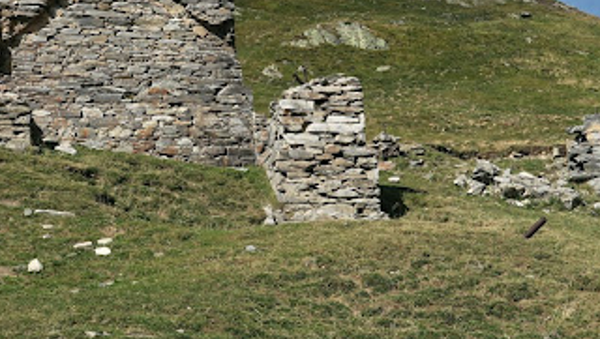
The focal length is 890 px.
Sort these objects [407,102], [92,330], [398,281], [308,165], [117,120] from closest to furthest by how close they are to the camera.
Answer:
[92,330] < [398,281] < [308,165] < [117,120] < [407,102]

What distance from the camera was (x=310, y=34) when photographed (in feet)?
217

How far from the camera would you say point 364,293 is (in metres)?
14.5

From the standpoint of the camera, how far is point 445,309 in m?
13.9

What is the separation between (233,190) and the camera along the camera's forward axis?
2162 cm

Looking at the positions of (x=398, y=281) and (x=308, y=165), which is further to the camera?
(x=308, y=165)

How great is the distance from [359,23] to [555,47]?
1599 centimetres

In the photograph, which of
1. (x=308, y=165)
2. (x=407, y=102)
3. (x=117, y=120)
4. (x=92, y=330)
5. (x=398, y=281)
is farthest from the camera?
(x=407, y=102)

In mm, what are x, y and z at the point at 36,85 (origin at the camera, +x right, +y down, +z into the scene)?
(-7257, -2338, 25012)

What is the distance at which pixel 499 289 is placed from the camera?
1469cm

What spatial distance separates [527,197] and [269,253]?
10252 mm

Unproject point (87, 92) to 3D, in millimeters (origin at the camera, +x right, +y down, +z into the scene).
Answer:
(-5879, -2137, 25010)

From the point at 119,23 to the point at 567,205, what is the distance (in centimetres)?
1334

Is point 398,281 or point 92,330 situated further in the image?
point 398,281

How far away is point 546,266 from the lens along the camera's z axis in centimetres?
1584

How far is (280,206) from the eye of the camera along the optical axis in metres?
19.7

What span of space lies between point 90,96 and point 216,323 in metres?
13.6

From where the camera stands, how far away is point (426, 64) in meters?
63.8

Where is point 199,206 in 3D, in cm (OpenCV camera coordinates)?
(-223, 83, 2007)

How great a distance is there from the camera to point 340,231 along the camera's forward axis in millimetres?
17607

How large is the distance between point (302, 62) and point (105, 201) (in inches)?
1684

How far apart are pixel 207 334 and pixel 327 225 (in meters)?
6.17

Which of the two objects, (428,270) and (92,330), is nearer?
(92,330)
